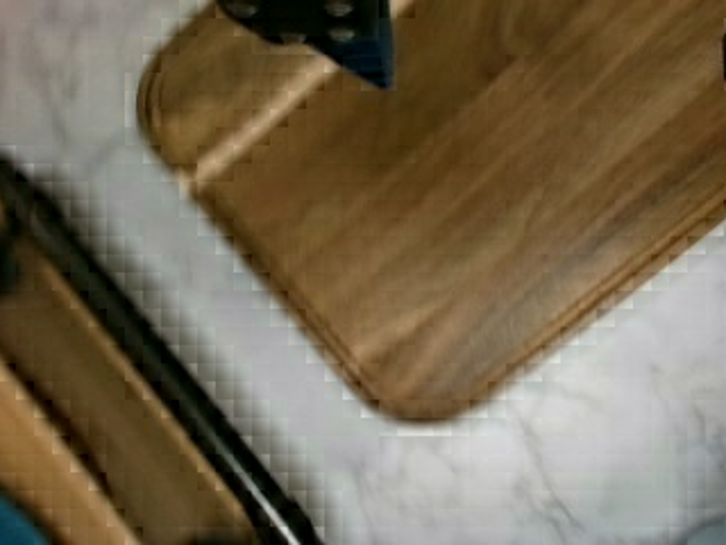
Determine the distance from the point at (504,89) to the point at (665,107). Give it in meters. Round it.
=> 0.09
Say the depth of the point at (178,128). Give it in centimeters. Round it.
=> 46
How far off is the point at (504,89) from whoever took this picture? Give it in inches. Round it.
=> 16
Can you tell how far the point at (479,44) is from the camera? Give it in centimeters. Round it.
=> 42
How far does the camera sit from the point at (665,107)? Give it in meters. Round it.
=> 0.40
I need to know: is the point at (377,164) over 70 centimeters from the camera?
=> No.
